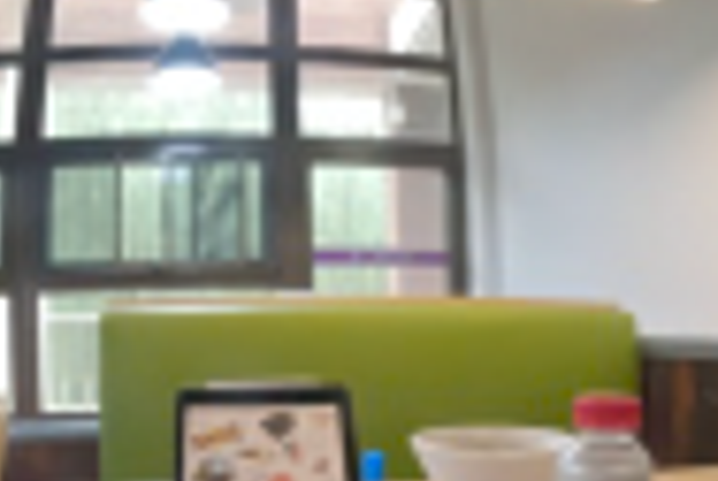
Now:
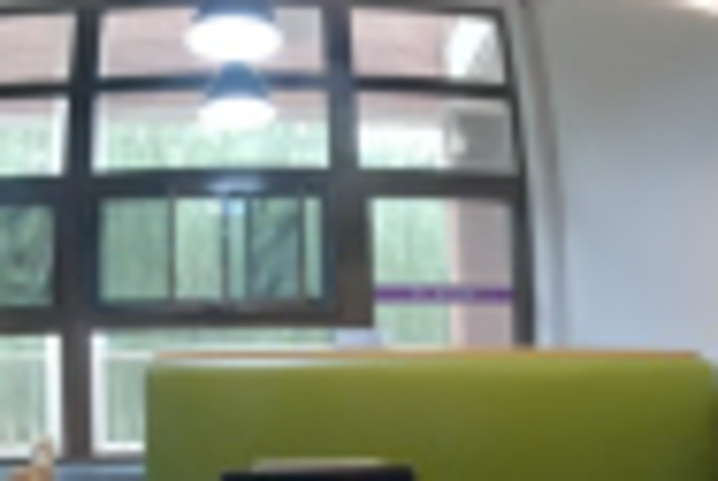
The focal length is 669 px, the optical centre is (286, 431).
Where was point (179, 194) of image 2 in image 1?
[125, 161]
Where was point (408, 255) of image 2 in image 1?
[346, 221]
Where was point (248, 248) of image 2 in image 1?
[193, 212]
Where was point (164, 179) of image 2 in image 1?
[110, 146]
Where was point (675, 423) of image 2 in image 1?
[597, 362]
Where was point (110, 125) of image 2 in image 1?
[58, 94]
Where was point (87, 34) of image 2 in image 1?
[41, 5]
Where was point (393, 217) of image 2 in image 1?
[332, 185]
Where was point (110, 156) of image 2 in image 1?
[58, 124]
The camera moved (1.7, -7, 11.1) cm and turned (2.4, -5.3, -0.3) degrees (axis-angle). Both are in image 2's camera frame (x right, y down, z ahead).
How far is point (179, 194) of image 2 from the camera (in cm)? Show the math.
In image 1: (125, 161)
Lens distortion: too large to triangulate
Depth by eye ≈ 300.4 cm
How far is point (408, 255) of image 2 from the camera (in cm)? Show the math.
In image 1: (346, 221)
Lens distortion: too large to triangulate
Depth by eye ≈ 310.0 cm
